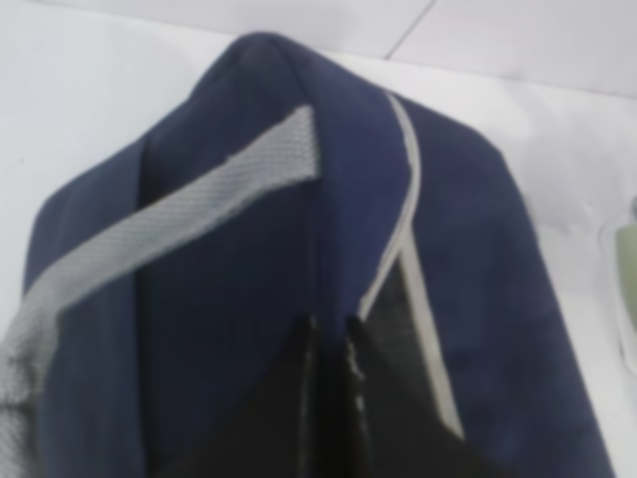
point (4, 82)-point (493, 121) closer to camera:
point (4, 82)
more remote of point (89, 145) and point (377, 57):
point (377, 57)
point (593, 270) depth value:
0.529 meters
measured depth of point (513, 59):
0.573 meters
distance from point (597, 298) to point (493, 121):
0.218 meters
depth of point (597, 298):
0.512 meters
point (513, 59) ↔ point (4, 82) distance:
0.508 meters
